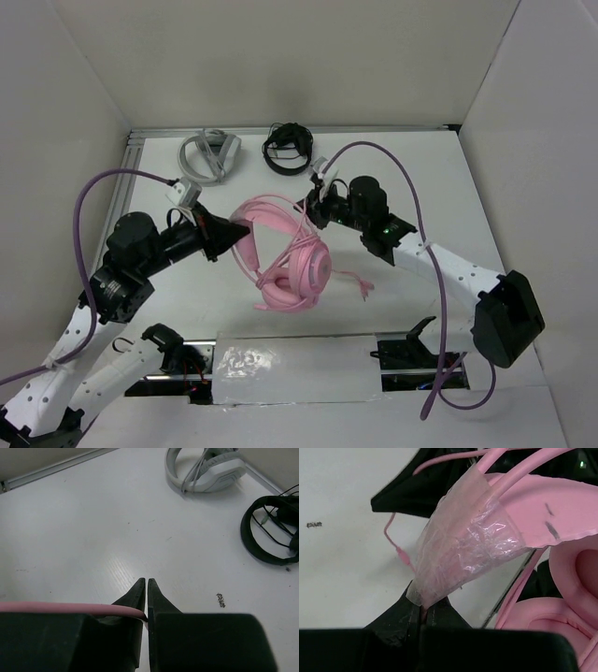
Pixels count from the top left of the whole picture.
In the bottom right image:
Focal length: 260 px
The range from the camera to pixel (584, 580) is 0.21 metres.
The range from the camera to the headband at pixel (569, 509) is 0.11 metres.
The range from the camera to pixel (463, 608) is 0.55 metres.
The range from the camera to pixel (314, 600) is 0.42 metres.
The range from the camera to pixel (584, 611) is 0.21 metres.
The range from the camera to pixel (307, 460) is 0.56 metres.
Measured from the camera, the farther of pixel (455, 578) and pixel (567, 555) is pixel (567, 555).
As the crow flies, the headband at pixel (569, 509) to pixel (455, 578) is 0.06 metres.
